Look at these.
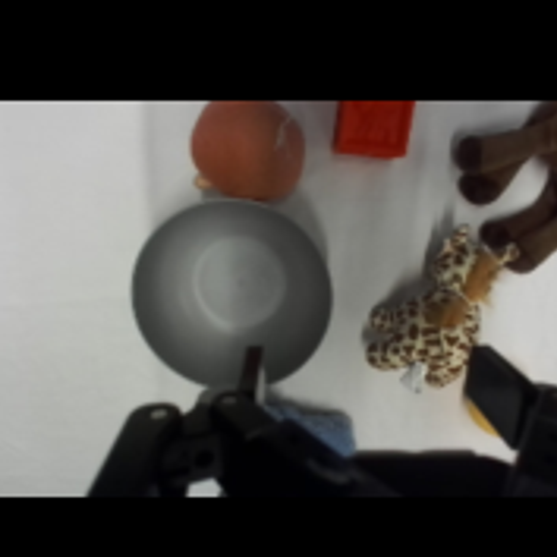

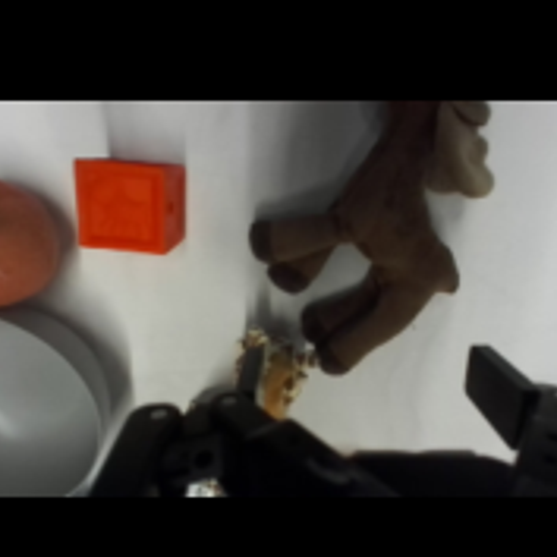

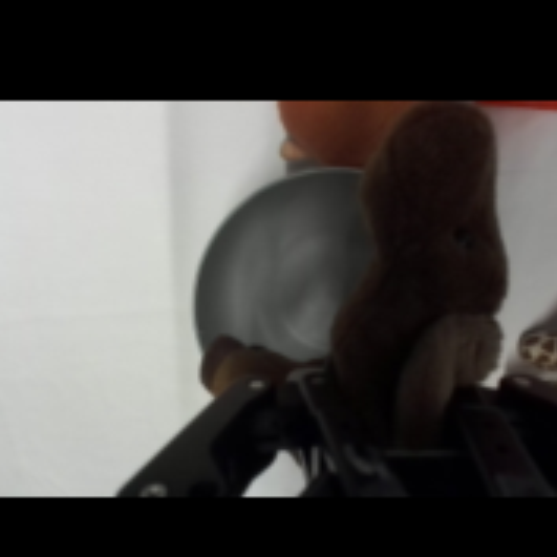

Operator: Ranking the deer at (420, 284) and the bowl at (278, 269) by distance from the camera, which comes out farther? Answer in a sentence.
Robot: The bowl sits farther back.
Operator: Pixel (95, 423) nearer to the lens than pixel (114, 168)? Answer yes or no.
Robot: No.
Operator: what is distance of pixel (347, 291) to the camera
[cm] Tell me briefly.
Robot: 27.3 cm.
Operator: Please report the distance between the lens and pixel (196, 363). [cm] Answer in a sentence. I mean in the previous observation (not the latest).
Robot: I'd say 32.9 cm.
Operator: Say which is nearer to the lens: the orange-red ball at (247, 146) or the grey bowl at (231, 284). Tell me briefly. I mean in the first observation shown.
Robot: Closer: the orange-red ball
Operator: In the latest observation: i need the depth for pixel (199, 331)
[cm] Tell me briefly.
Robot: About 24.8 cm.
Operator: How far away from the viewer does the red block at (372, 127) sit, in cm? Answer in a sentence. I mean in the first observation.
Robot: It's roughly 30.7 cm from the lens.
